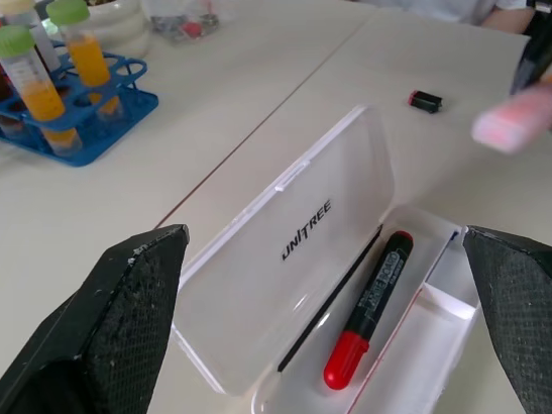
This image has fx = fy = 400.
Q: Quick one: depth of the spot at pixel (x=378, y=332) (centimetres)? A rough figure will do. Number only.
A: 26
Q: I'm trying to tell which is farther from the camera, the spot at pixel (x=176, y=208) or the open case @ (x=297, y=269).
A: spot at pixel (x=176, y=208)
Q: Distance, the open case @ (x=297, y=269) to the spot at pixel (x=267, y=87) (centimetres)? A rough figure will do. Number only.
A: 29
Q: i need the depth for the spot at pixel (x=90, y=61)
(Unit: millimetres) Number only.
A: 396
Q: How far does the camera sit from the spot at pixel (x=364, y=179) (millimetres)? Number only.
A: 285
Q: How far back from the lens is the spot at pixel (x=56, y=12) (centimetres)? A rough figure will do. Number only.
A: 36
